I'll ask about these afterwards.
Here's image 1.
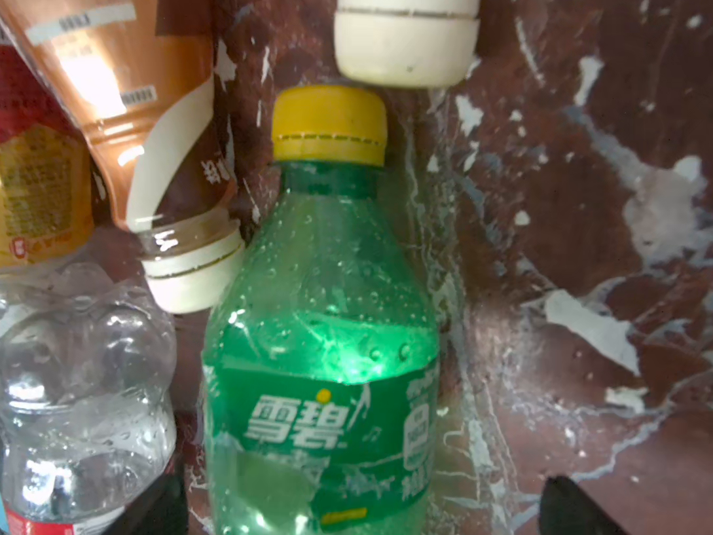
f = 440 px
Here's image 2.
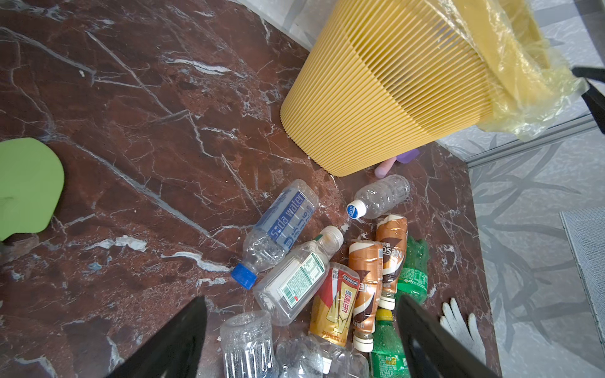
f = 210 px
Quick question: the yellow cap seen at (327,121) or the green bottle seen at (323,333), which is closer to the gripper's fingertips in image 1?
The green bottle.
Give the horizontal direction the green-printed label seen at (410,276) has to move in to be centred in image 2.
Left.
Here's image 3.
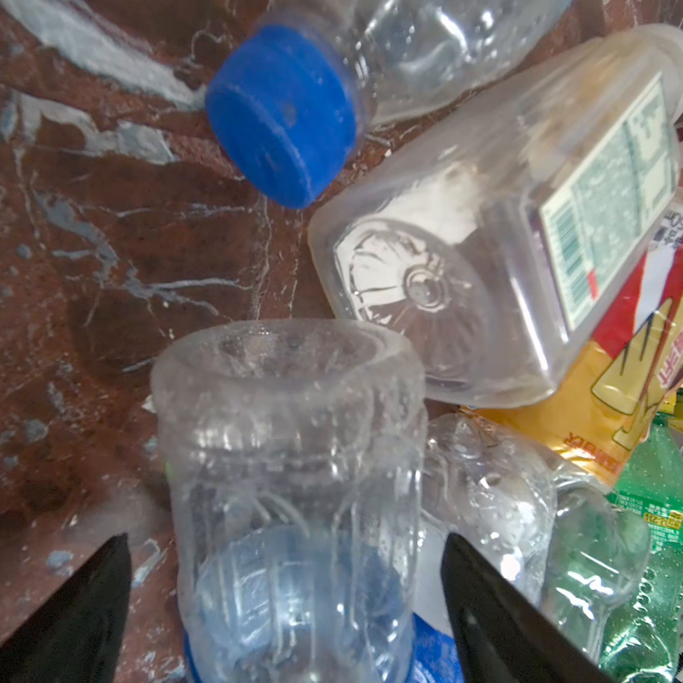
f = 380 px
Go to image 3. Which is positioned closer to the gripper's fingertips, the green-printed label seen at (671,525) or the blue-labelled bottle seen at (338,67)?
The blue-labelled bottle.
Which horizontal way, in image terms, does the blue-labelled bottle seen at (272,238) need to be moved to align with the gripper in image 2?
Right.
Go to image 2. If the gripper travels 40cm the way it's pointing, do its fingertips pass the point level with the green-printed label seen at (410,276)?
Yes.
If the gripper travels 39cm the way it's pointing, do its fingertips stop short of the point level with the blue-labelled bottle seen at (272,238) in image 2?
No.
